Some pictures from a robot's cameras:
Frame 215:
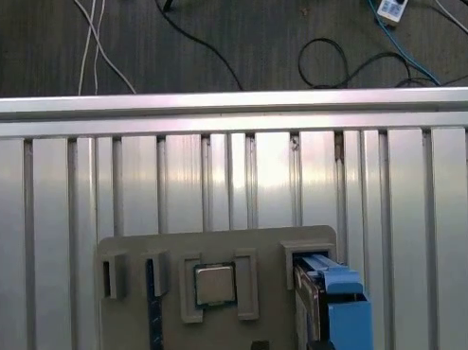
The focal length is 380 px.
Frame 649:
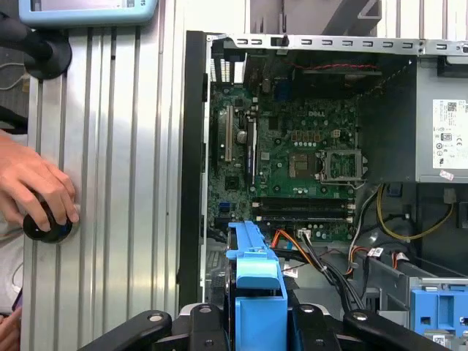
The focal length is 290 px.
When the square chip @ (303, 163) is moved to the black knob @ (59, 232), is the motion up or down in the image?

down

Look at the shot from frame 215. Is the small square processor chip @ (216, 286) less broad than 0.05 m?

yes

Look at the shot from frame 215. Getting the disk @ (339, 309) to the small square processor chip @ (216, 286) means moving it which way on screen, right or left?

left

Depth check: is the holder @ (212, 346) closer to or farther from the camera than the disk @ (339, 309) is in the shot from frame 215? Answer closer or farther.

farther

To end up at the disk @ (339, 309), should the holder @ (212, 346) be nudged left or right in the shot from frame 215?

right

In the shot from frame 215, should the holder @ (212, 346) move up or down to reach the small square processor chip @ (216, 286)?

up

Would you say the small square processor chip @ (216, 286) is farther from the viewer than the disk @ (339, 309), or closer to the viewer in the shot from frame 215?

farther

